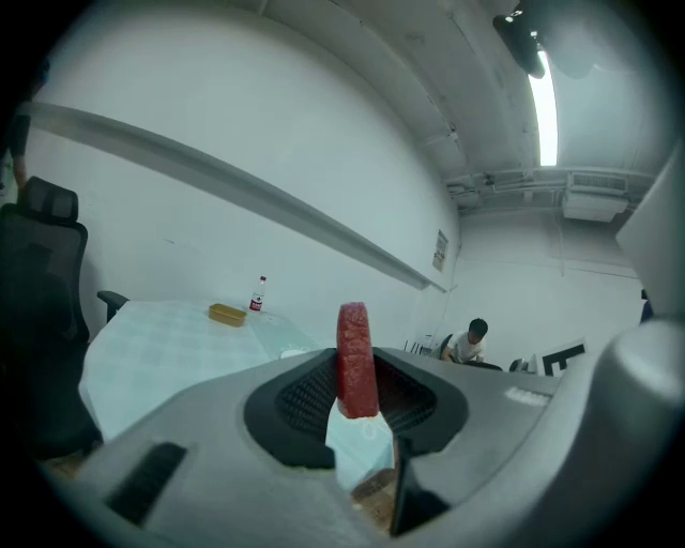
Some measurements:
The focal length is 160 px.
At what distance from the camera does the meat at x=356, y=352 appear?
9.5cm
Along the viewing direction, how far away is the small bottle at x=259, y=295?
83.6cm
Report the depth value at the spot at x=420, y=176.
171.6cm
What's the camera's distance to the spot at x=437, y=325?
264.8cm
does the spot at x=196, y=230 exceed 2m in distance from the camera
no
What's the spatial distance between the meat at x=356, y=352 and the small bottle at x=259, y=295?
88.9cm
